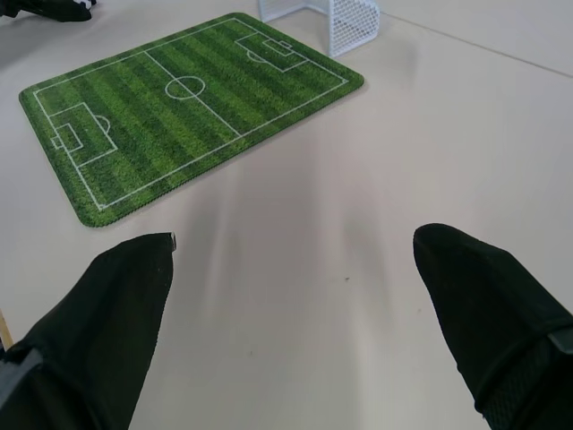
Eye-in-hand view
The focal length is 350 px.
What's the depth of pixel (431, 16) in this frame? Maybe 36.5 cm.
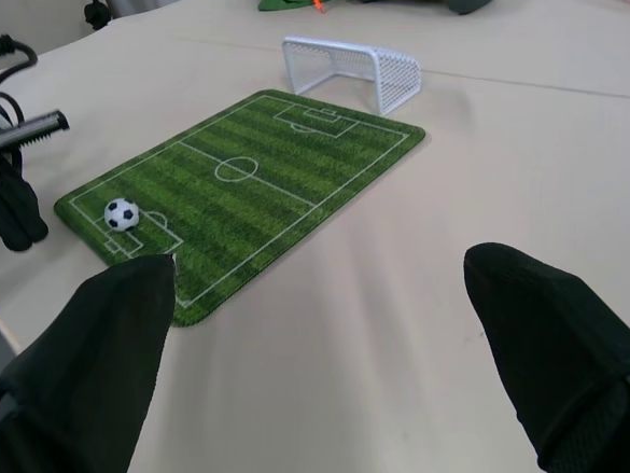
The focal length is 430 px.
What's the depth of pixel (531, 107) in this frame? Maybe 34.4 cm.
